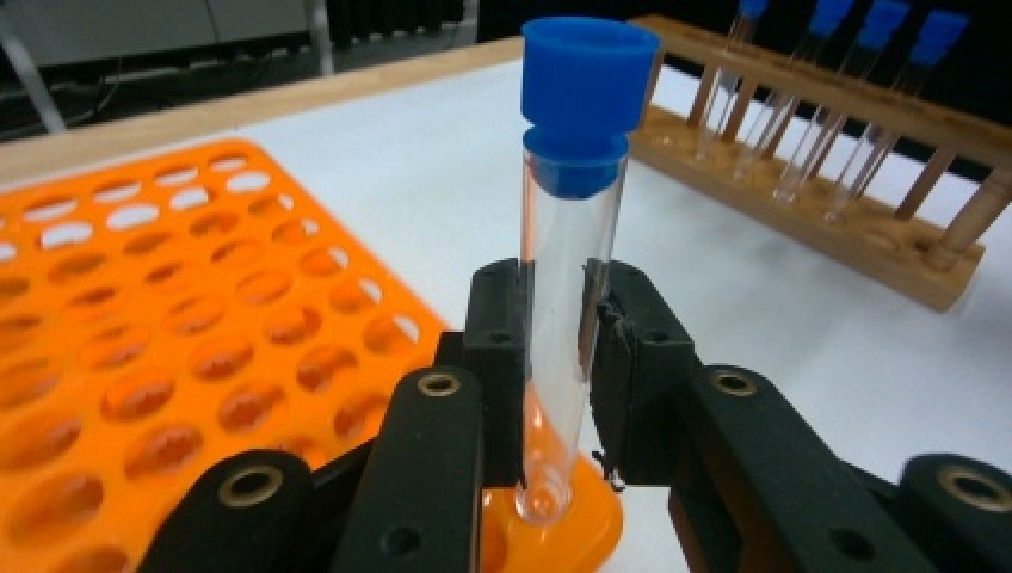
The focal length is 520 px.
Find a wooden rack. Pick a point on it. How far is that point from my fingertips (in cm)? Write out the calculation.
Where the fingertips would meet: pixel (550, 321), depth ~ 11.4 cm
Wooden rack: pixel (915, 256), depth ~ 29.2 cm
Forward = object depth - fingertip depth = 29.2 - 11.4 = 17.8 cm
Right of the fingertips ~ 22.3 cm
Down from the fingertips ~ -2.5 cm
Total distance = sqrt(forward**2 + right**2 + down**2) = sqrt(17.8**2 + 22.3**2 + (-2.5)**2) = 28.6 cm
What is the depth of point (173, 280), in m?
0.18
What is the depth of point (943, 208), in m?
0.36
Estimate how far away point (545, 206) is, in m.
0.07
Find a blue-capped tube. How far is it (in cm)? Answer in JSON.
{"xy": [588, 56], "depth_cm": 5.2}
